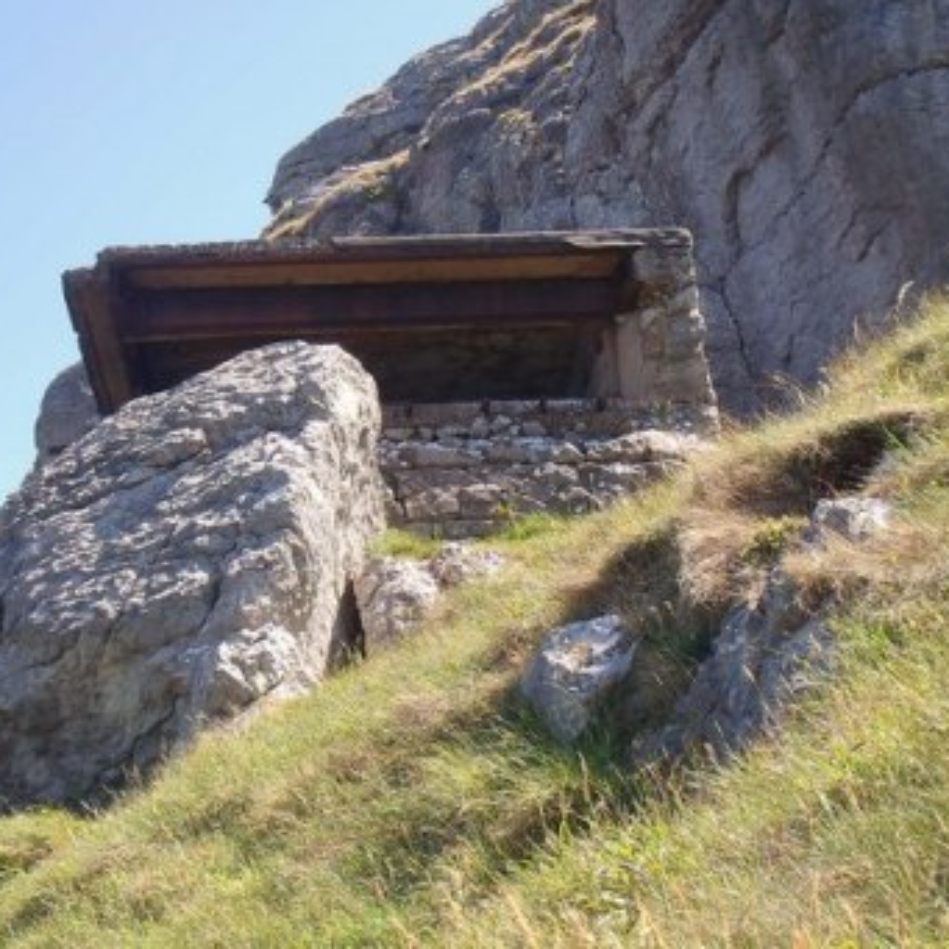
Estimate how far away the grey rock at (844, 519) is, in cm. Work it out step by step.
Endpoints: (809, 522), (892, 514)
Actual size ≈ 27.3 cm
Apparent size = √((892 - 809)² + (522 - 514)²) = 83 px
Focal length ≈ 1520 px
Depth = focal length × actual size / apparent size = 1520 × 27.3 / 83 = 500.0 cm
